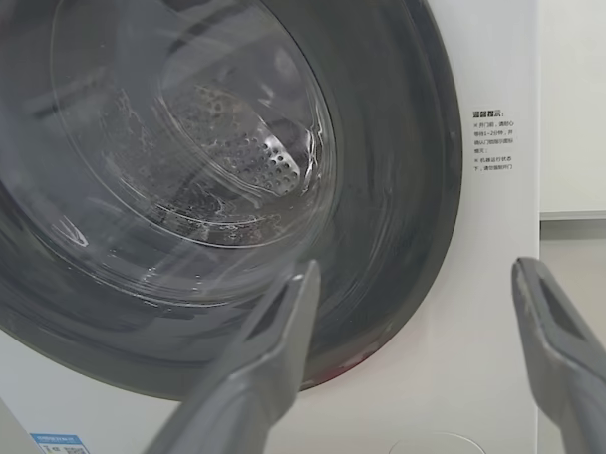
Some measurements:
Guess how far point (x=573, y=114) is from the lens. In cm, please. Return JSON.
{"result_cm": 92.2}
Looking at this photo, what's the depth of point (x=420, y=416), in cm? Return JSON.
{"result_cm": 49.9}
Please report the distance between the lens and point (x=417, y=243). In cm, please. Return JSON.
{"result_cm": 39.4}
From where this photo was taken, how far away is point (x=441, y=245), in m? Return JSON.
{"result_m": 0.391}
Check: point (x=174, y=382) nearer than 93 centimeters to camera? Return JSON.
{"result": true}
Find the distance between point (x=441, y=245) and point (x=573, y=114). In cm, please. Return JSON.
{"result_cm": 73.1}
